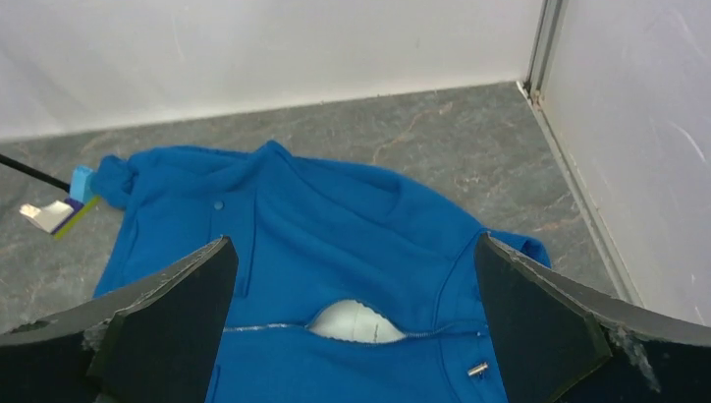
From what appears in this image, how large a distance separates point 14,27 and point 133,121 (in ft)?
0.744

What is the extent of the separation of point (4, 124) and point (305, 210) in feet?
2.297

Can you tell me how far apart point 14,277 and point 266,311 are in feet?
1.331

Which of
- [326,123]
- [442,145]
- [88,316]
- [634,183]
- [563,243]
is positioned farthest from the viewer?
[326,123]

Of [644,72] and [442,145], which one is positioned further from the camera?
[442,145]

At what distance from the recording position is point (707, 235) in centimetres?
39.9

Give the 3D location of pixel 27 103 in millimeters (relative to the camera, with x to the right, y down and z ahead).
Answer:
(-631, -188, 813)

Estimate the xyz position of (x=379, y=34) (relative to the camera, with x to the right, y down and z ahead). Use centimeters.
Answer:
(4.1, -28.4, 72.1)

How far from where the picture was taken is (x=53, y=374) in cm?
6.1

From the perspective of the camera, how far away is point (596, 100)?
57.8 centimetres

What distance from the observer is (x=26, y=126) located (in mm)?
849

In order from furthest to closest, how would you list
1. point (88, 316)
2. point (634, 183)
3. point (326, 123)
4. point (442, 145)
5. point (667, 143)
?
point (326, 123) > point (442, 145) > point (634, 183) > point (667, 143) > point (88, 316)

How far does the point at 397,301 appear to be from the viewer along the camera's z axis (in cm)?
49.4

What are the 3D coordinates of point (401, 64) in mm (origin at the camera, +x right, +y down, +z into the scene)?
(82, -247, 762)

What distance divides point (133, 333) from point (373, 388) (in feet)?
1.310

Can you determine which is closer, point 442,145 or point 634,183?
point 634,183

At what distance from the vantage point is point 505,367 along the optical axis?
0.395 ft

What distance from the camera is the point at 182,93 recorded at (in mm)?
800

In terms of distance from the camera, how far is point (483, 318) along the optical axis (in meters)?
0.465

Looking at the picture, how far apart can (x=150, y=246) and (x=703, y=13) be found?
0.687m

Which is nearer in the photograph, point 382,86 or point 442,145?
point 442,145

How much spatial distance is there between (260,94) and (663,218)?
0.660m

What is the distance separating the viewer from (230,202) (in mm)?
621
